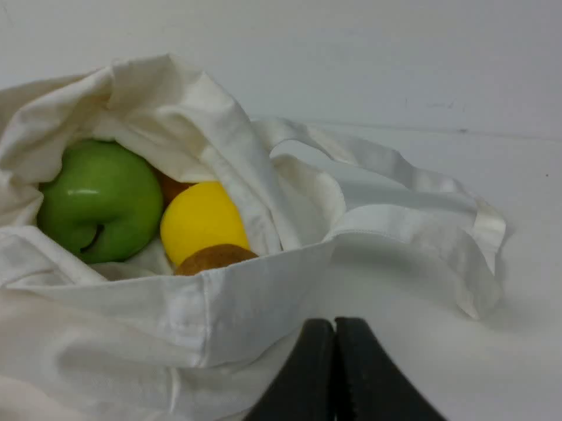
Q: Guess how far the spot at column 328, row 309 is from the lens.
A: Maybe 362 millimeters.
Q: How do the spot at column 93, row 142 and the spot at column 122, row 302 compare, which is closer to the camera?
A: The spot at column 122, row 302 is closer to the camera.
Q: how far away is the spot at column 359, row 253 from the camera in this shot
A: Close to 415 millimeters.
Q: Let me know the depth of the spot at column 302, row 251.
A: It's about 277 millimeters away.
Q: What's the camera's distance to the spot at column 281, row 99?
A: Roughly 598 millimeters.
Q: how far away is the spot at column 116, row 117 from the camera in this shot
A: Approximately 333 millimeters.
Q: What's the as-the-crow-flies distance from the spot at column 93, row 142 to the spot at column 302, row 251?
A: roughly 159 millimeters
